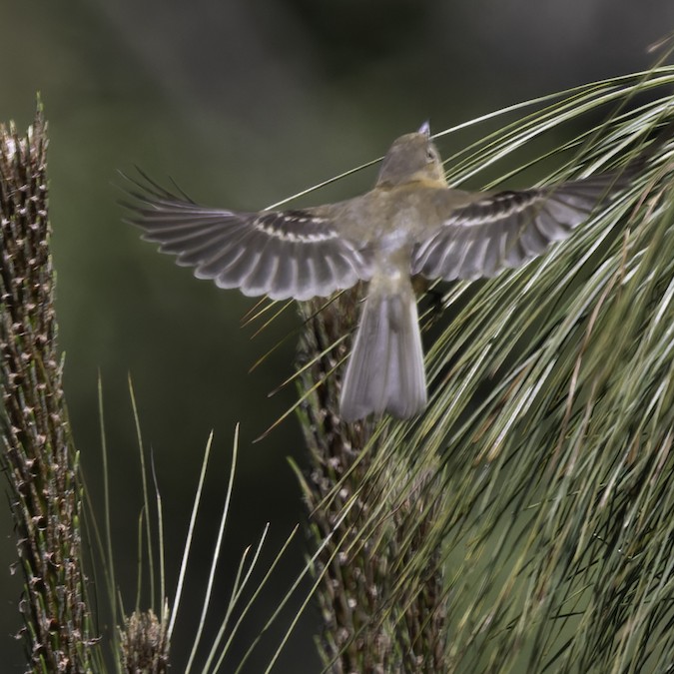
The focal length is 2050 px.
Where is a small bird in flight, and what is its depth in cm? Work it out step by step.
Position in the image: (373, 252)
Edges: (144, 238), (625, 184)
Size in pixels = sqrt((625 - 144)^2 + (238 - 184)^2) = 484 px
Real size: about 24.0 cm
Distance = focal length * real size / size in pixels = 2050 * 24.0 / 484 = 101.7 cm
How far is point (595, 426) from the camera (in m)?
0.757
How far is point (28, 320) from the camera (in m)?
0.894
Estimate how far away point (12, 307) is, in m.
0.893
